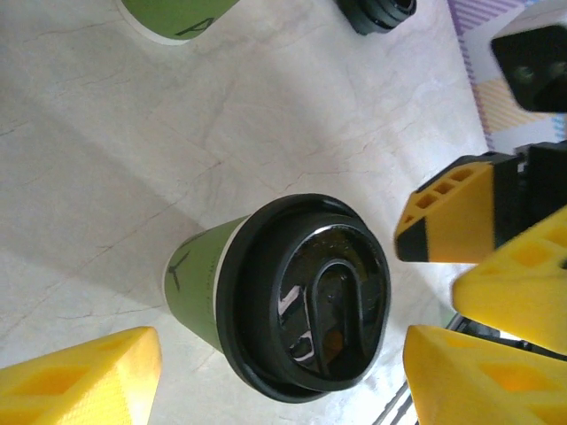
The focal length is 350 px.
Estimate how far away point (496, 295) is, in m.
0.12
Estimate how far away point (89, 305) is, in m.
0.20
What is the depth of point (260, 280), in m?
0.14
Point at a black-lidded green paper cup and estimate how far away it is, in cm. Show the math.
Location: (282, 287)
Opposite edges: (248, 216), (326, 393)
Apparent size = sqrt((326 - 248)**2 + (393 - 216)**2) = 193 px
Physical size ~ 8.0 cm
Depth = focal length * physical size / apparent size = 350 * 8.0 / 193 = 14.5 cm
